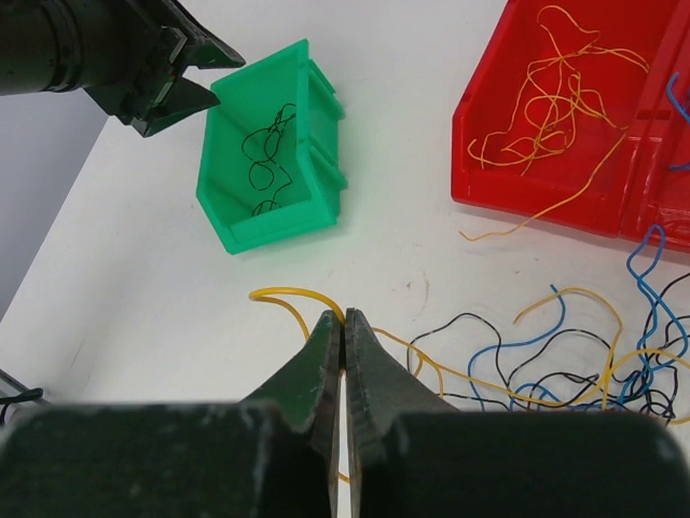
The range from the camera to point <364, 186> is 44.8 cm.
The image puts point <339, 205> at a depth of 44.4 cm.
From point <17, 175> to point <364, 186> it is 58.8 cm.
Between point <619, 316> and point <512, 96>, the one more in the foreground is point <619, 316>.
